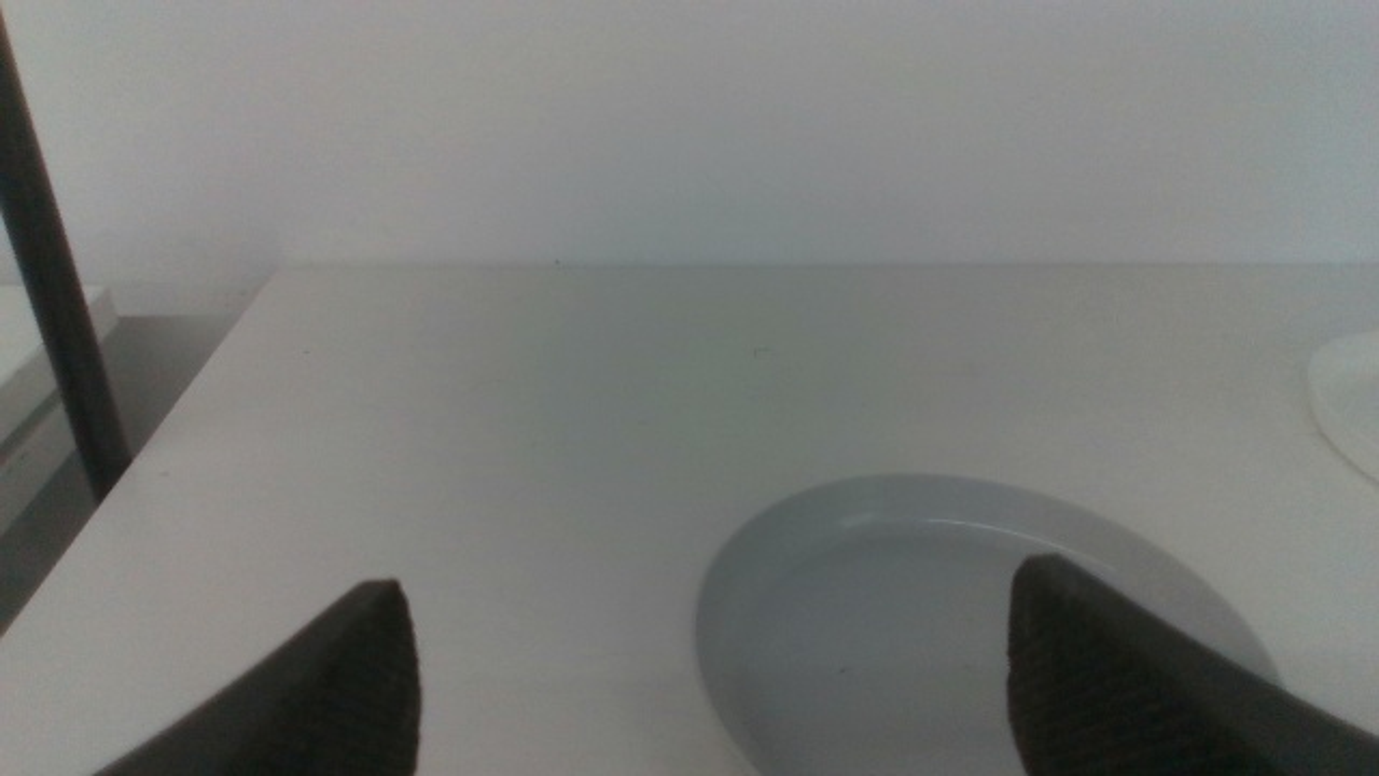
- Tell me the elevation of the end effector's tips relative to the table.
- about 0.159 m
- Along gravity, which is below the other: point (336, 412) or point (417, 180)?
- point (336, 412)
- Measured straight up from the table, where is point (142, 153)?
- about 0.071 m
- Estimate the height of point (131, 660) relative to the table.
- about 0.000 m
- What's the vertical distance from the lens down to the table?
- about 0.243 m
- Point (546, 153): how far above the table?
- about 0.074 m
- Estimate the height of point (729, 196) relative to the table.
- about 0.048 m
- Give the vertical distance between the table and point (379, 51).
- about 0.131 m
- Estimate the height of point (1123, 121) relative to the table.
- about 0.095 m
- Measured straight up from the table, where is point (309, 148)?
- about 0.075 m
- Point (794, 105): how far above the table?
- about 0.104 m
